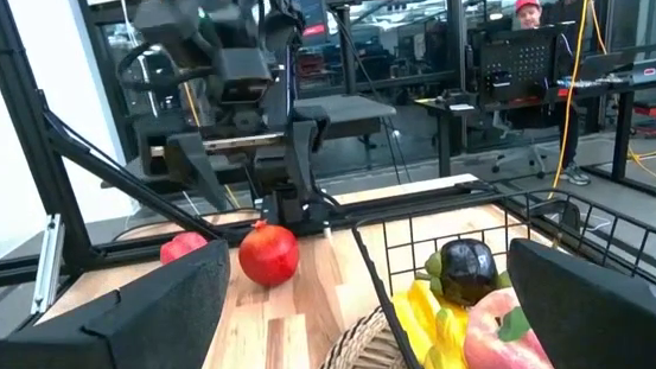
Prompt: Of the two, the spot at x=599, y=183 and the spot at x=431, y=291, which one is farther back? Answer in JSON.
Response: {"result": "spot at x=599, y=183"}

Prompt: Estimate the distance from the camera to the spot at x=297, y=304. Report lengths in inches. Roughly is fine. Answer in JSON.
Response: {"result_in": 19}

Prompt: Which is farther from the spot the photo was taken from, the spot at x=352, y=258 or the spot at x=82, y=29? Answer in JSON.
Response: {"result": "spot at x=82, y=29"}

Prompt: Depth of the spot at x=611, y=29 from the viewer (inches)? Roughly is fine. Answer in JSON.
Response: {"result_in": 132}

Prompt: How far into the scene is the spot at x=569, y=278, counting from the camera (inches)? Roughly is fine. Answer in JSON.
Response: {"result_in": 3}

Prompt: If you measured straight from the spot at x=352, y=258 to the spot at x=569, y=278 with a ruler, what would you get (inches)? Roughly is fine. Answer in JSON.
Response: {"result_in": 19}

